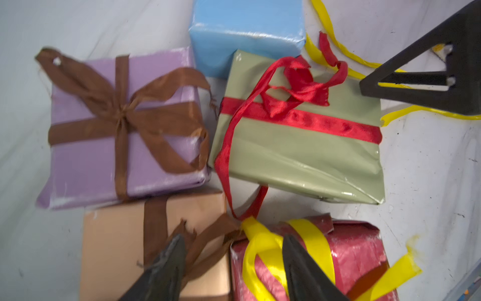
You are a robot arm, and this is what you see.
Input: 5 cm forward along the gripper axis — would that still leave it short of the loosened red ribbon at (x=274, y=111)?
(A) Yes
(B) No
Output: A
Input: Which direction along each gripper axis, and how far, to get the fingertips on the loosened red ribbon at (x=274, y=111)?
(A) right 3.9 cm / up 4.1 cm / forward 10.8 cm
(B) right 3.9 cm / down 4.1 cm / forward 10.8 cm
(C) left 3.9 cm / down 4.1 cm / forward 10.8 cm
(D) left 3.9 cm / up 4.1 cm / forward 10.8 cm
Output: A
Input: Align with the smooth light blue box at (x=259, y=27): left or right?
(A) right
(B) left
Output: A
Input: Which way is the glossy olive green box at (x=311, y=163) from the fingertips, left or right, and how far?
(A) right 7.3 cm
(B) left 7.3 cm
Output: A
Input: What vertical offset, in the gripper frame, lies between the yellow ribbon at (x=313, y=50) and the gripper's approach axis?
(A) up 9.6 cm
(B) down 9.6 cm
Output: A
